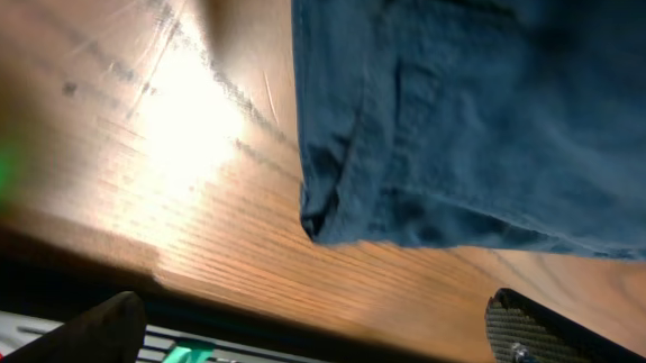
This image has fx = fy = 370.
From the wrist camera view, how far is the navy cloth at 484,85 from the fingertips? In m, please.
The gap is 0.098 meters.
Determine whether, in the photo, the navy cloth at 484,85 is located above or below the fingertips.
The navy cloth at 484,85 appears above the fingertips in the photo.
